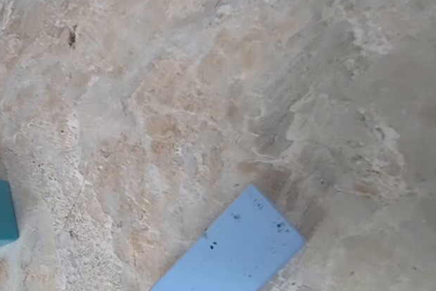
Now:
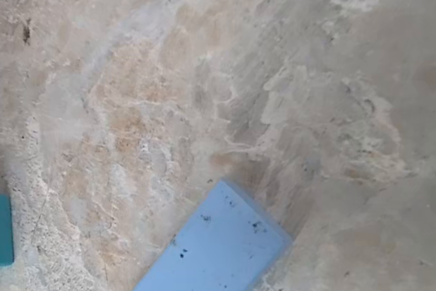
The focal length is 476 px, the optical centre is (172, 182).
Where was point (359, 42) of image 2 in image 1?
[375, 79]
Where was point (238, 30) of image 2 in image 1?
[270, 57]
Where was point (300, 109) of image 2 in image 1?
[320, 130]
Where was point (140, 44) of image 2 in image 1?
[180, 59]
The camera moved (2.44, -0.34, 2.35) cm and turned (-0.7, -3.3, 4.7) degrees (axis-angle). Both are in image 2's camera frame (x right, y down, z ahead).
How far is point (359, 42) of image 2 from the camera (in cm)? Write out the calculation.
In image 1: (375, 79)
Lens distortion: small, but non-square pixels can throw off triangulation
Estimated depth ≈ 15.5 cm
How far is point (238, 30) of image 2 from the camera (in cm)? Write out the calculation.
In image 1: (270, 57)
Lens distortion: small, but non-square pixels can throw off triangulation
Estimated depth ≈ 17.3 cm
